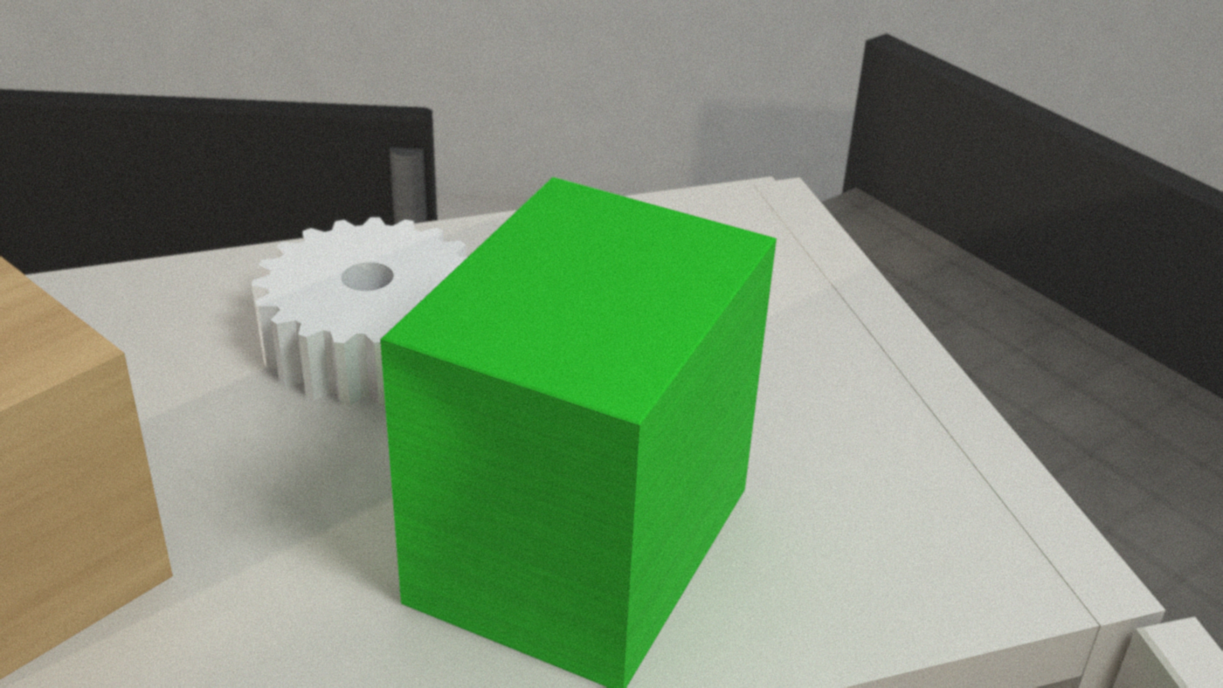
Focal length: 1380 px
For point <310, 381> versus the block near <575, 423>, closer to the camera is the block near <575, 423>.
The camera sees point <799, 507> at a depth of 309 millimetres.
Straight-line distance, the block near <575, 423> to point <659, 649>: 66 millimetres.
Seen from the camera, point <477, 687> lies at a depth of 265 millimetres.
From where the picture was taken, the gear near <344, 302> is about 333 millimetres away.
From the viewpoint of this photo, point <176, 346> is 348 millimetres away.
